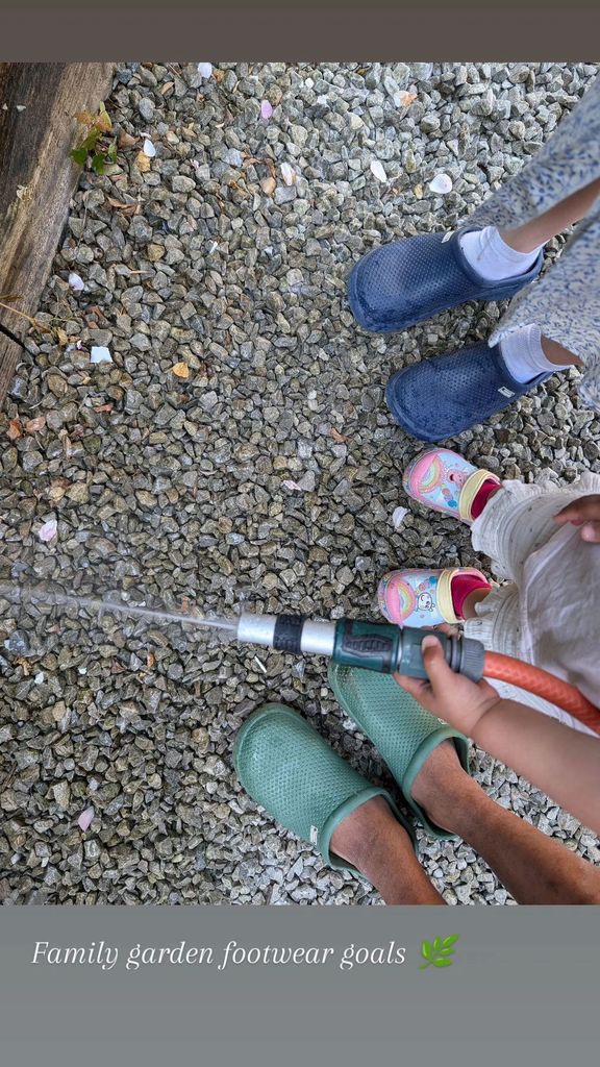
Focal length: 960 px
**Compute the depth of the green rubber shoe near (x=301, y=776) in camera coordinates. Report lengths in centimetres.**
roughly 121 centimetres

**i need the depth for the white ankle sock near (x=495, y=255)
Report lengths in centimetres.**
roughly 119 centimetres

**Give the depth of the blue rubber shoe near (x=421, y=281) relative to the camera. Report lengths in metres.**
roughly 1.24 metres

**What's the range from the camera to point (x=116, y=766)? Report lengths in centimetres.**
roughly 123 centimetres

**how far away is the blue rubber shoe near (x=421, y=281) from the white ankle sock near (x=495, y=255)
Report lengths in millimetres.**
roughly 100 millimetres

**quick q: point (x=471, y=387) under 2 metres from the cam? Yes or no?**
yes

